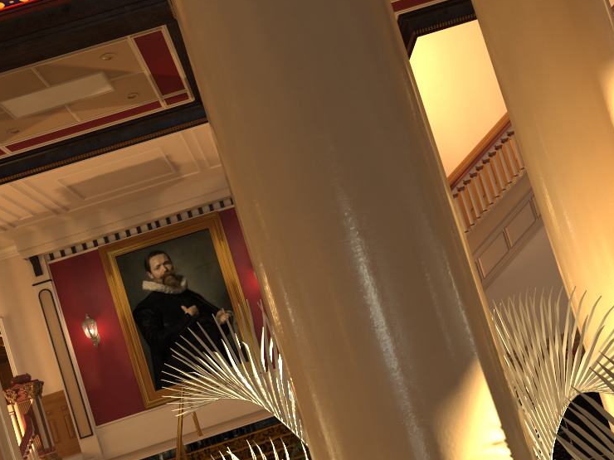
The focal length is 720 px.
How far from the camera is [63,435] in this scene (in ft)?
47.3

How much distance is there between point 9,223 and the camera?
13686mm

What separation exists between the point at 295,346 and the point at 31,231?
14.5 m

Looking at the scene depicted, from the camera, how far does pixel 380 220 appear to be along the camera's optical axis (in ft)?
3.47

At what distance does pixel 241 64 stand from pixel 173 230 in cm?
1409

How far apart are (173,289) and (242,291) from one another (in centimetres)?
140

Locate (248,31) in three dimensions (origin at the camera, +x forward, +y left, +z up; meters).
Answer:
(1.13, 0.09, 0.29)

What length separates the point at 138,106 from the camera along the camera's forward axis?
10.3 m

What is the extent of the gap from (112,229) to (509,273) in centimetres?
784

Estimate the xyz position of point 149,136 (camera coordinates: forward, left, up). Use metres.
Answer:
(10.73, 2.27, 1.32)

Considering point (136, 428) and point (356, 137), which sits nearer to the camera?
point (356, 137)

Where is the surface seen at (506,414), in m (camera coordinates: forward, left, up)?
(1.06, -0.31, -0.28)

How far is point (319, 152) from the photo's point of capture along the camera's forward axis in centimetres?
108

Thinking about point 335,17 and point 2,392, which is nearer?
point 335,17

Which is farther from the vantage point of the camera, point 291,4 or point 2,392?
point 2,392

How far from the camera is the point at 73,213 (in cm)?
1431

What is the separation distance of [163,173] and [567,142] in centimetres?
1222

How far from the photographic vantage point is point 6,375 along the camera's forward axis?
1991 cm

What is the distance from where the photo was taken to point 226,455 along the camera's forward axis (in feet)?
32.6

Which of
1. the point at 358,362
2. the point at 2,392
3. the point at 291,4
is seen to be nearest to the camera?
the point at 358,362

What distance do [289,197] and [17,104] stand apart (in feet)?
29.2

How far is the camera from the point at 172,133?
10.8 m

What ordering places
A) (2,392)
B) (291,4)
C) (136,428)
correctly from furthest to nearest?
(136,428), (2,392), (291,4)
